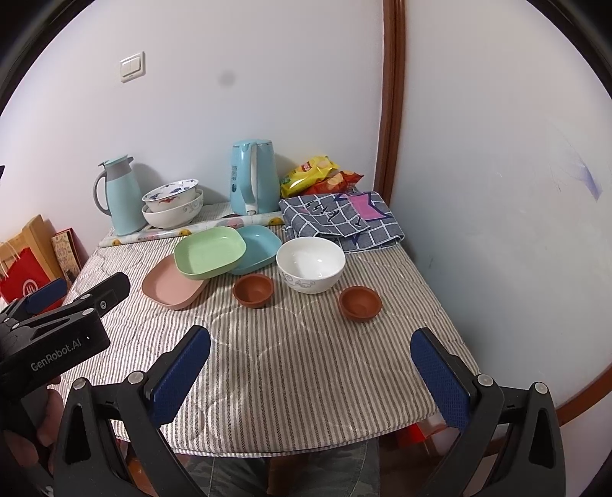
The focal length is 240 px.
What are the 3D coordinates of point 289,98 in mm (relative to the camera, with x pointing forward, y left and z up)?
(578, 63, 481)

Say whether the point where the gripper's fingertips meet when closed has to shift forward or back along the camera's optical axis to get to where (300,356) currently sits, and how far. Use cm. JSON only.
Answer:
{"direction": "forward", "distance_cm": 19.7}

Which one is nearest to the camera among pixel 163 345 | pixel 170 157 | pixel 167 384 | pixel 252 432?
pixel 167 384

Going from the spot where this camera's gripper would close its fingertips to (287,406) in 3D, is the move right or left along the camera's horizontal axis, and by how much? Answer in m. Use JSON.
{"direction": "left", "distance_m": 0.032}

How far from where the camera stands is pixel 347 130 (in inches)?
26.48

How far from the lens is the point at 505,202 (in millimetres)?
322

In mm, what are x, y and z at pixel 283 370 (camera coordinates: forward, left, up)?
(309, 39, -157)

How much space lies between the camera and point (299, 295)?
1.382 ft

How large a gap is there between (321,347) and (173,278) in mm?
328

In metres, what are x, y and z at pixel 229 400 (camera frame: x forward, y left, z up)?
(0.267, 0.112, -0.193)

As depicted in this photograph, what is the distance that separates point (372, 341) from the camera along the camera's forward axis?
347mm

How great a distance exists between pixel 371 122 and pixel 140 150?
0.766 m

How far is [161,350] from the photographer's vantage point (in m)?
0.311

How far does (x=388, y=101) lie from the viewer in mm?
588

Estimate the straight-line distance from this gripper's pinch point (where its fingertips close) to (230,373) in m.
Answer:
0.241

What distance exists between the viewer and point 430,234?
59.6 cm

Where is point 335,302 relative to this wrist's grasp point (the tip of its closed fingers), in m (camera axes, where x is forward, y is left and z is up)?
(0.282, -0.043, -0.039)

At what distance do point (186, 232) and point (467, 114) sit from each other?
739 mm

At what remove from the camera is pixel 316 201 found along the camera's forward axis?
57.1 centimetres

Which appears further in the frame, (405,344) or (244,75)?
(244,75)

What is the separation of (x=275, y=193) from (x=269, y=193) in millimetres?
26

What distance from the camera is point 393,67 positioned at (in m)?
0.511

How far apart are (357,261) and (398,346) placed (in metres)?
0.213

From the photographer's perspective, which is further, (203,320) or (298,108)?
(298,108)

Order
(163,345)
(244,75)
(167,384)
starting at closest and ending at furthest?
(167,384) → (163,345) → (244,75)

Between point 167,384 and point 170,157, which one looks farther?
point 170,157
